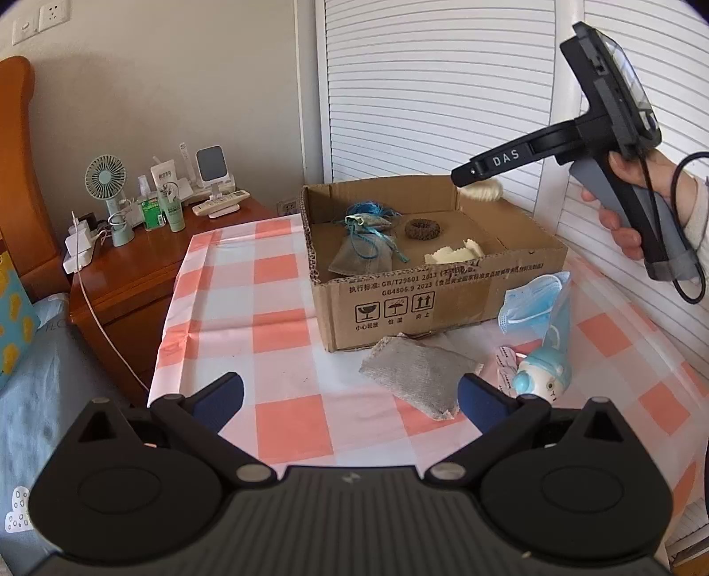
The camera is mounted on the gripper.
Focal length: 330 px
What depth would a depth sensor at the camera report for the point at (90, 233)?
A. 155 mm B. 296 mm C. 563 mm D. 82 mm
C
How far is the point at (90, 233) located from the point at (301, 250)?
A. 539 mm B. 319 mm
A
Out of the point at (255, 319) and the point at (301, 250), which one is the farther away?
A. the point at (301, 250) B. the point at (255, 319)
A
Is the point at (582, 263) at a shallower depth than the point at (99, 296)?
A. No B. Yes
B
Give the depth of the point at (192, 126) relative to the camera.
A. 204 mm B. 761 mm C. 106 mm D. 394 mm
B
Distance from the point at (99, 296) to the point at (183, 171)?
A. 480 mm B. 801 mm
A
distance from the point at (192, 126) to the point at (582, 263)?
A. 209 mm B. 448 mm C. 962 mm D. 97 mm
C
